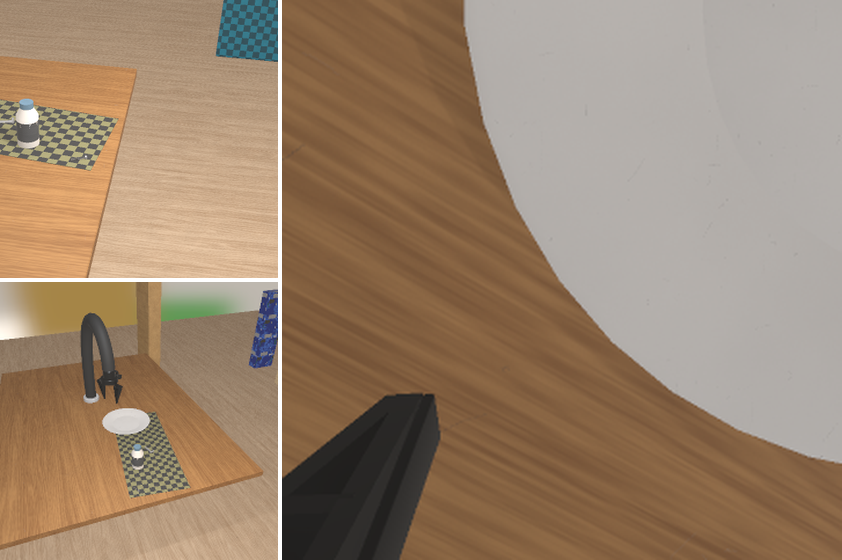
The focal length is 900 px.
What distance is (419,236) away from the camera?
0.244 metres

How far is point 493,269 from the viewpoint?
0.806ft

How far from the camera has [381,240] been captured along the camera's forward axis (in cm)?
24.6

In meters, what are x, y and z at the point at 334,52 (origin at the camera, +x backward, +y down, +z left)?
(-0.226, -0.055, 0.054)

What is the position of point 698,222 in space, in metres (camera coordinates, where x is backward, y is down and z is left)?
(-0.222, -0.014, -0.034)

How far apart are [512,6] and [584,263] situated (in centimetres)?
6.1

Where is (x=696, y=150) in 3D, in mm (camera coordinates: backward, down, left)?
(-217, -32, -33)

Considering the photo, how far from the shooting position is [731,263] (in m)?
0.225

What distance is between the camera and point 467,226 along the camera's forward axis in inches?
9.50

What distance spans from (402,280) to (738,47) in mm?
109

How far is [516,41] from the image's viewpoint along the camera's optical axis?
20.0 cm

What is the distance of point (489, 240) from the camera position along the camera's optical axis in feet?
0.795

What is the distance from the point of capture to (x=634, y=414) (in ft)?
0.856

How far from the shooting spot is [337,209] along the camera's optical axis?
24.3cm
